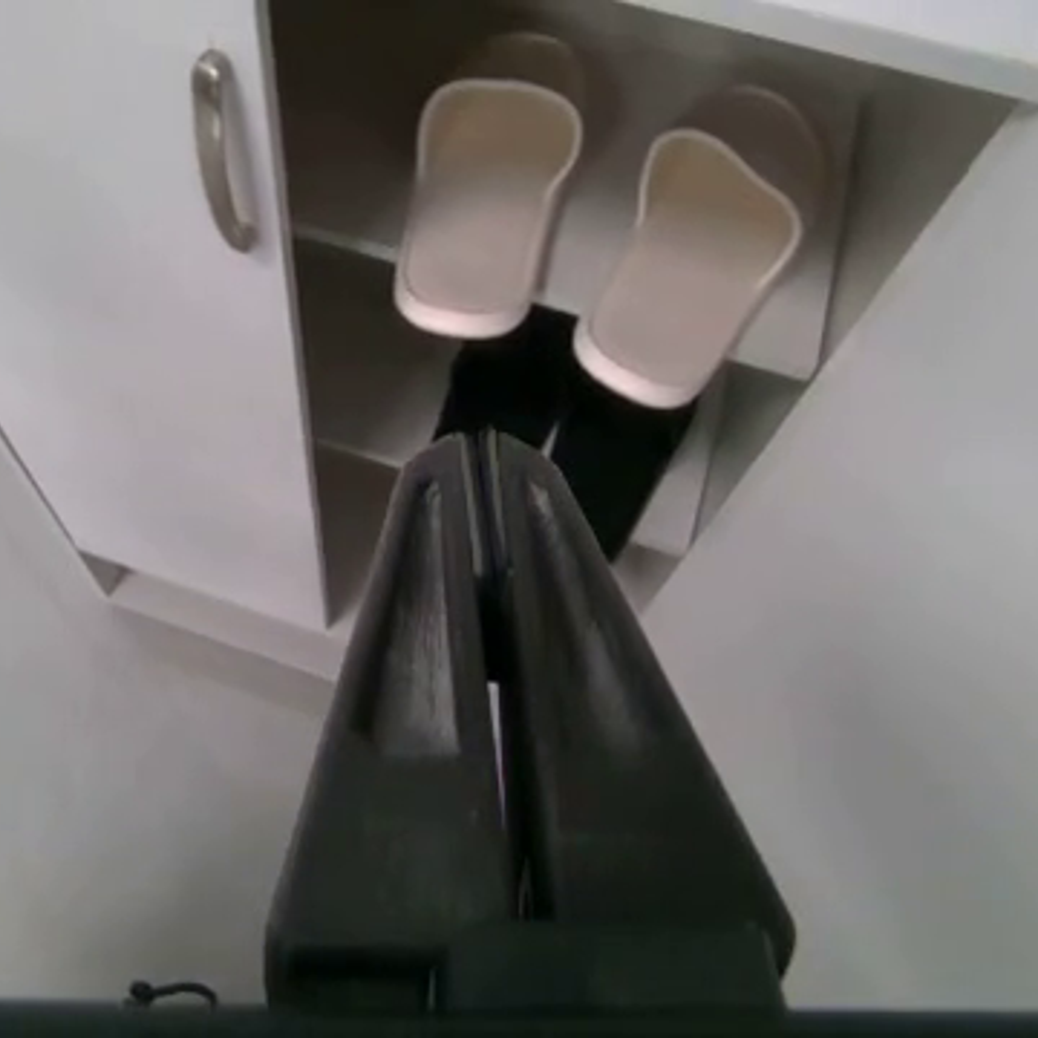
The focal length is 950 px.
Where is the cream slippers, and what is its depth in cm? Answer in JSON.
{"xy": [485, 197], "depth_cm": 55.4}
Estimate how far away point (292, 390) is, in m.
0.591
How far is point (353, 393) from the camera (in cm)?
79.5
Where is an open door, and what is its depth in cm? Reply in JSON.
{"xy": [993, 664], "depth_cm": 36.5}
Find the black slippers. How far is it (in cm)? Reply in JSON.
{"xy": [627, 448], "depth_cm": 76.2}
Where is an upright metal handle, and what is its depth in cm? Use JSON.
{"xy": [214, 145], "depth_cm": 41.5}
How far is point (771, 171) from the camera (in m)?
0.553
